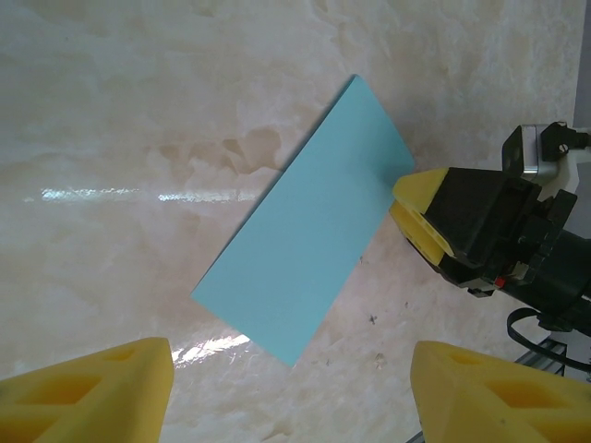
the surface at (586,286) z distance from camera (inches): 8.1
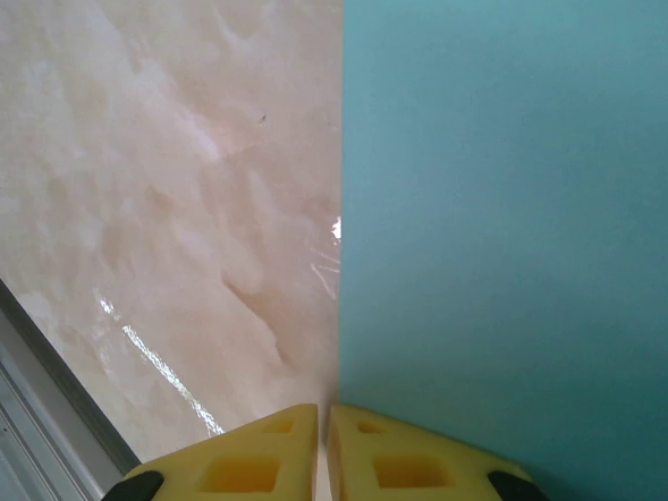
the surface at (128,354) z distance from camera (inches): 5.3
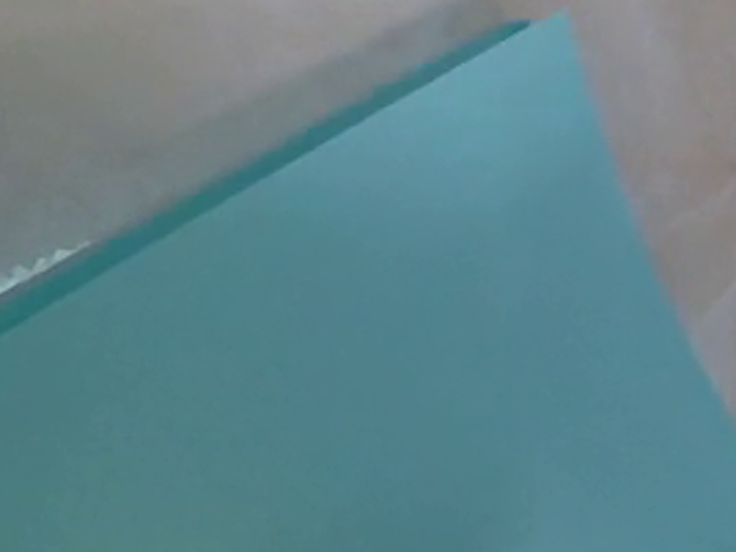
the surface at (685,328) z distance from camera (inches): 5.6
